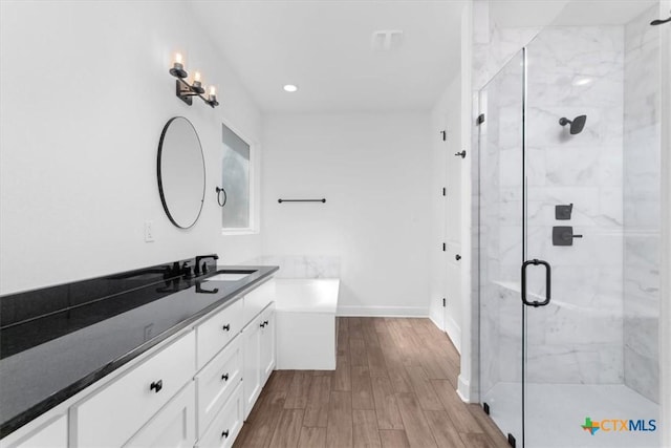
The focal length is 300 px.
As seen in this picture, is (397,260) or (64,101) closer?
(64,101)

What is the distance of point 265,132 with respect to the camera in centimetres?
408

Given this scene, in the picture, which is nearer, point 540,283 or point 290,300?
point 540,283

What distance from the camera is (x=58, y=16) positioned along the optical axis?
45.7 inches

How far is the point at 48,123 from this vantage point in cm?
112

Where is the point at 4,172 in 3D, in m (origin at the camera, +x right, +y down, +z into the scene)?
(-1.07, -0.17, 0.98)

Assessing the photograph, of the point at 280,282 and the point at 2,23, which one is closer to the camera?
the point at 2,23

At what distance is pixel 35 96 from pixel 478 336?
2.59 m

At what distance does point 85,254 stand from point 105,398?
2.62ft

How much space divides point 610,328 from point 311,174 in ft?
10.7

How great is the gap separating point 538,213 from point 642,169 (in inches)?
20.3

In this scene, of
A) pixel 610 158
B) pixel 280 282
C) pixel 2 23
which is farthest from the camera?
pixel 280 282

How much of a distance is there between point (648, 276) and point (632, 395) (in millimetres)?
525

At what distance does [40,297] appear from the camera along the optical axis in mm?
1082

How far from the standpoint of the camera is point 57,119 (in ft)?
3.79

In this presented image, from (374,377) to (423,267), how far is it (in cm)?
189

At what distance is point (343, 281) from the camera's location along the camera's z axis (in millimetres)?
4012

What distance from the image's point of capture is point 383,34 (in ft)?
7.79

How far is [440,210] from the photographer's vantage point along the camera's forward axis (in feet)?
11.7

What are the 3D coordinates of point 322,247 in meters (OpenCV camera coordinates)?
(-0.17, 0.31, 4.04)

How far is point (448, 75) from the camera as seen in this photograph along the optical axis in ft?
10.0

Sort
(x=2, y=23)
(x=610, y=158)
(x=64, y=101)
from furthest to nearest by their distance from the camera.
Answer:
(x=610, y=158)
(x=64, y=101)
(x=2, y=23)

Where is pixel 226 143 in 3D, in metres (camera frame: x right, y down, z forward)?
(-1.09, -0.81, 3.05)
